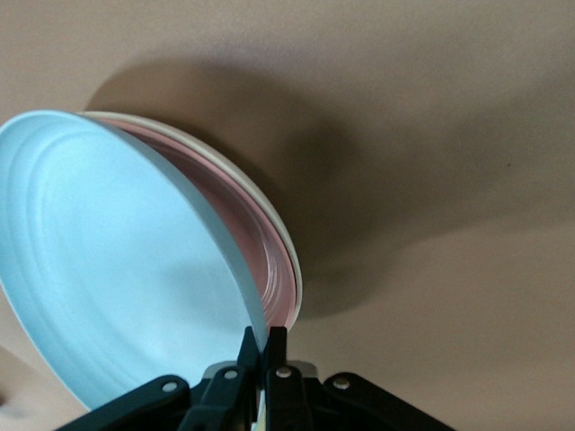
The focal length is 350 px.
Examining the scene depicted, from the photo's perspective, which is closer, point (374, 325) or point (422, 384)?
point (374, 325)

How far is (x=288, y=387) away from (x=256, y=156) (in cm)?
12.0

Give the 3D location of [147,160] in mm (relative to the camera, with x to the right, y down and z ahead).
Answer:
(-49, -20, 121)

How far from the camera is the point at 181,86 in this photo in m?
0.180

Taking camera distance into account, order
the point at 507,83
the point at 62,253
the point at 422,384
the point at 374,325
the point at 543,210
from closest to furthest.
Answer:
1. the point at 507,83
2. the point at 543,210
3. the point at 62,253
4. the point at 374,325
5. the point at 422,384

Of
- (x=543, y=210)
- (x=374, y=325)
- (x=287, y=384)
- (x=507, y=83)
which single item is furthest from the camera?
(x=374, y=325)

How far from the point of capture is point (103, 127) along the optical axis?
4.85 inches

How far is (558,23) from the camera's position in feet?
0.410

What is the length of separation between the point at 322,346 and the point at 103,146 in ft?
0.676

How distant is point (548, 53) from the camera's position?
0.130 meters

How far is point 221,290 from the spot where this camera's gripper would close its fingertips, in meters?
0.034

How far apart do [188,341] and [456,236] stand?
6.15 inches

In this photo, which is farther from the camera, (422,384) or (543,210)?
(422,384)

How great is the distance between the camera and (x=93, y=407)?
20.6cm

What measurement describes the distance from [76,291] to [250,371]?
0.129 metres

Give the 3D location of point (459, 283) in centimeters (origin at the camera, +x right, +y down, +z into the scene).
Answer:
(9.9, 3.9, 20.1)

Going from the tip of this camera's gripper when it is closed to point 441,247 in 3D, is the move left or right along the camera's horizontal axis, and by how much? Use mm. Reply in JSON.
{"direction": "right", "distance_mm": 95}

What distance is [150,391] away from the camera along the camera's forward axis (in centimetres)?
10.6

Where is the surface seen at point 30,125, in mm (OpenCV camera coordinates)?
(-108, -38, 144)

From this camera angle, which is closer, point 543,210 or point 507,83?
point 507,83

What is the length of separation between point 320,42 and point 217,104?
61 mm

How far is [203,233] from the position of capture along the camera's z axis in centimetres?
16.2

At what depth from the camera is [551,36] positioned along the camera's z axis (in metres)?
0.128

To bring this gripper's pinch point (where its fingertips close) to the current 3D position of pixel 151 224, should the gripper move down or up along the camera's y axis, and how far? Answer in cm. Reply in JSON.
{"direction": "up", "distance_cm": 5.6}

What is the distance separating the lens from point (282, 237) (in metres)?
0.165

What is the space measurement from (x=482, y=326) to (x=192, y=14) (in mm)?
237

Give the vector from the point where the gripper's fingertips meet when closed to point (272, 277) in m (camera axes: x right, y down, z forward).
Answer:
(0.002, -0.028, 0.019)
